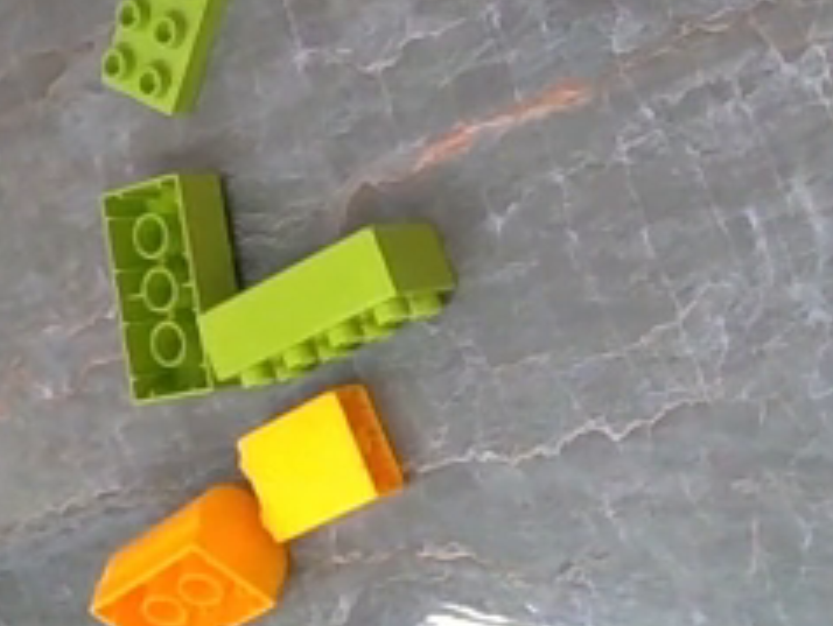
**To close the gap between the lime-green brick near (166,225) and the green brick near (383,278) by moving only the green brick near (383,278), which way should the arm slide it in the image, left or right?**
left

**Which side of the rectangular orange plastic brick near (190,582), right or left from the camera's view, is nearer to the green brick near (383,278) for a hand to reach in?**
right

